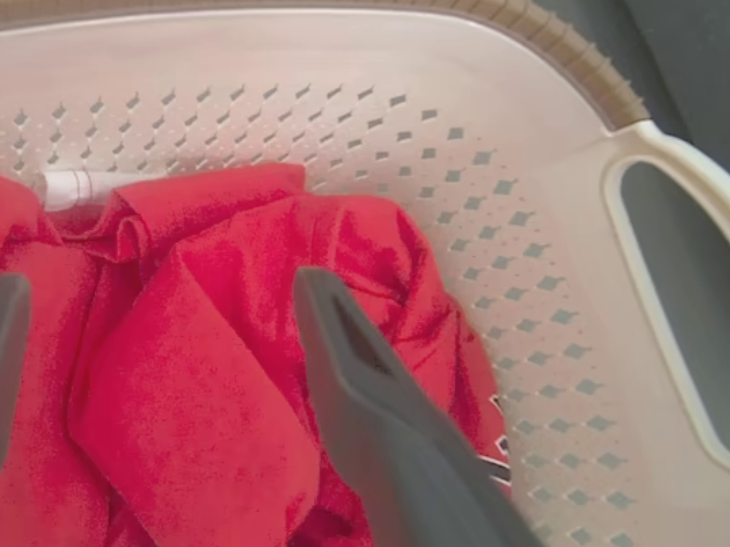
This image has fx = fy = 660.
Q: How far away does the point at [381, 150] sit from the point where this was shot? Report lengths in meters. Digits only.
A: 0.272
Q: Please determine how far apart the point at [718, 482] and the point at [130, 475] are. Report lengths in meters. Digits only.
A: 0.168
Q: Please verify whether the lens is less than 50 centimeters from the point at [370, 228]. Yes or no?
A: Yes.
